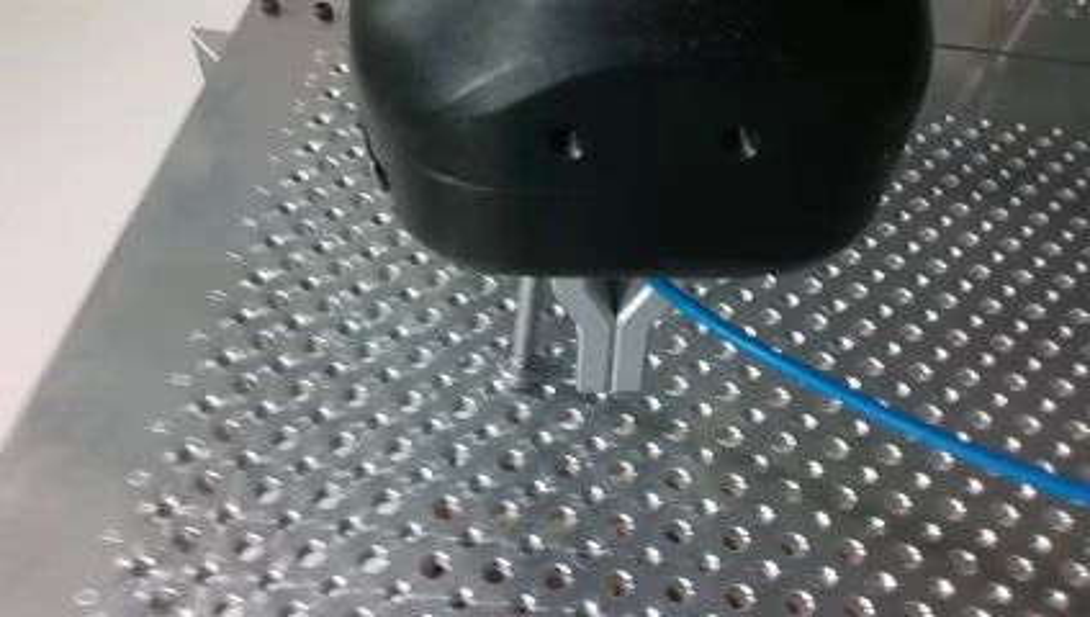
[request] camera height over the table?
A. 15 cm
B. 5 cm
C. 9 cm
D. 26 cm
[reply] D.
